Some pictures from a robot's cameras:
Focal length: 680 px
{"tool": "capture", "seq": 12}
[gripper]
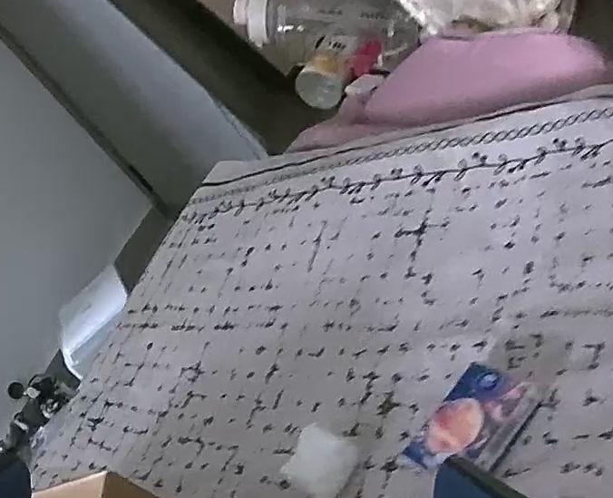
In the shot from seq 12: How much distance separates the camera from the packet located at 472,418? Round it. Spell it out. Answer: Thirty-five centimetres.
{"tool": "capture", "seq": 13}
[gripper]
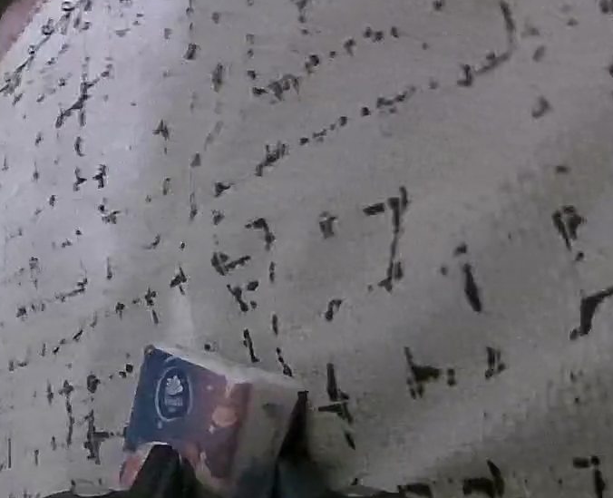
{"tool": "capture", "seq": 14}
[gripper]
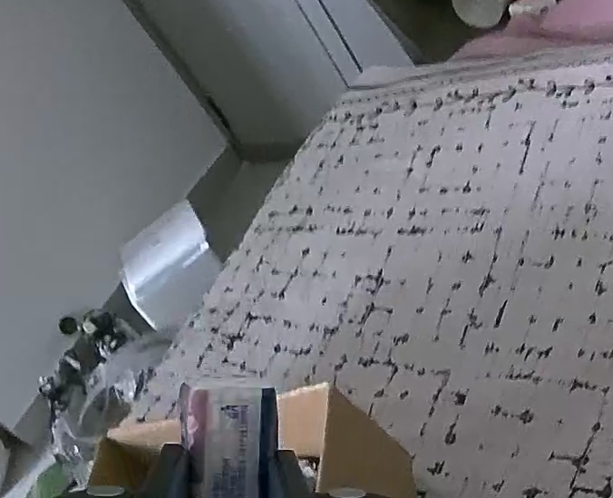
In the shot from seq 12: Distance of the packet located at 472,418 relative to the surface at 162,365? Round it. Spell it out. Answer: Thirty-two centimetres.
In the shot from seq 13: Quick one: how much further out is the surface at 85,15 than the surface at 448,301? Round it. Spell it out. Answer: Seventeen centimetres.
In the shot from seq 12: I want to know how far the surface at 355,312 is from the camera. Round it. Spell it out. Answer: Forty-nine centimetres.
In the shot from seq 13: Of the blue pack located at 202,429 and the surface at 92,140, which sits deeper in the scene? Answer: The surface at 92,140.
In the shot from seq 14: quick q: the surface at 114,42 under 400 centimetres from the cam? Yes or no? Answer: Yes.
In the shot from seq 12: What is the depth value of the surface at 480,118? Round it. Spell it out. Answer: Sixty centimetres.
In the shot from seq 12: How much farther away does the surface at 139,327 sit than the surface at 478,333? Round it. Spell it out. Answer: Twenty-three centimetres.
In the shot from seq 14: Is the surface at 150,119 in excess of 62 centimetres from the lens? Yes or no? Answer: Yes.
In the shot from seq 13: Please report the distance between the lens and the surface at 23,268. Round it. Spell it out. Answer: Twenty-nine centimetres.
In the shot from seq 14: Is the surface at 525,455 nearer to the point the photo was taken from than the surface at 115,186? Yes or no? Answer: Yes.
